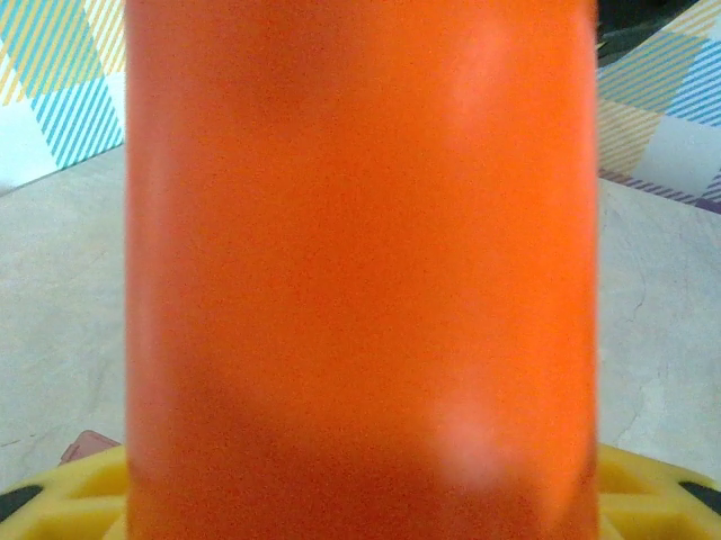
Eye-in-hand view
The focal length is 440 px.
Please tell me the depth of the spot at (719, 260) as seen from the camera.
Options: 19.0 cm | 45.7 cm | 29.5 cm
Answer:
45.7 cm
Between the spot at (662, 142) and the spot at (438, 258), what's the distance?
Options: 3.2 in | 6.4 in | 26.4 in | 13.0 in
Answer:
26.4 in
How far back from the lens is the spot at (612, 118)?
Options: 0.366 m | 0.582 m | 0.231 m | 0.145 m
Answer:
0.582 m
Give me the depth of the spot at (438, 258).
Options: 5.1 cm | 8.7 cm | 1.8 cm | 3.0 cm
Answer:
5.1 cm
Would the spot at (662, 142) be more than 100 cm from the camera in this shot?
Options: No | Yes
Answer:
No
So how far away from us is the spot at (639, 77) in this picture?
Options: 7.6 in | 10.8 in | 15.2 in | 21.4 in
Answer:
21.4 in
